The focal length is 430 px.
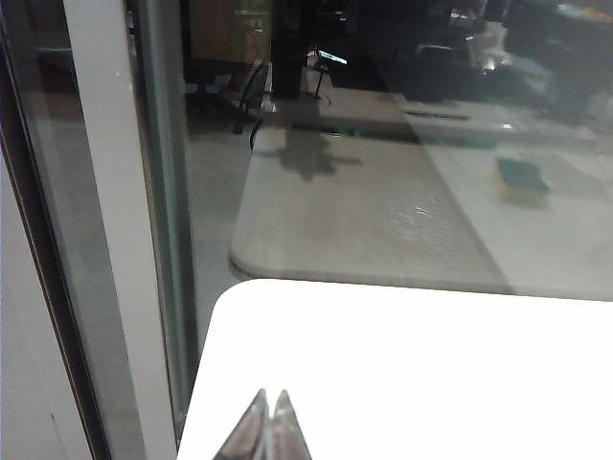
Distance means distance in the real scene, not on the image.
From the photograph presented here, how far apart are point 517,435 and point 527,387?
52 mm

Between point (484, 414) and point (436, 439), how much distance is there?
0.048m

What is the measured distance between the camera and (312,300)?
42.4cm

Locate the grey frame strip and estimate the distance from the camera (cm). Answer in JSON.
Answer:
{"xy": [116, 220], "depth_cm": 32.7}

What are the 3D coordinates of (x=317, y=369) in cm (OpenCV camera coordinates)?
(0.2, 11.2, 35.3)

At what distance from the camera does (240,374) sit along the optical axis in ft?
1.126

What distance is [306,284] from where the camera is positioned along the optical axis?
0.446 metres

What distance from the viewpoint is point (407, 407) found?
0.330 m

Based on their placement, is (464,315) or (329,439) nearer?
(329,439)

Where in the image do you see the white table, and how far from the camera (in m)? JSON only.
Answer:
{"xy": [401, 364], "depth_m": 0.365}

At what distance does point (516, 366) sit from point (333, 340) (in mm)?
159

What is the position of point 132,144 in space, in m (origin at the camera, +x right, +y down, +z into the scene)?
(-0.125, -0.060, 0.301)

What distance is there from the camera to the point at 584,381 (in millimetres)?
371

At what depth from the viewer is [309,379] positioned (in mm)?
344

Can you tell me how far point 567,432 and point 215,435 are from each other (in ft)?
0.842

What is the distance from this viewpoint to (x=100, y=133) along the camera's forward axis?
0.294m

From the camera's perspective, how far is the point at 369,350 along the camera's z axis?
14.79 inches
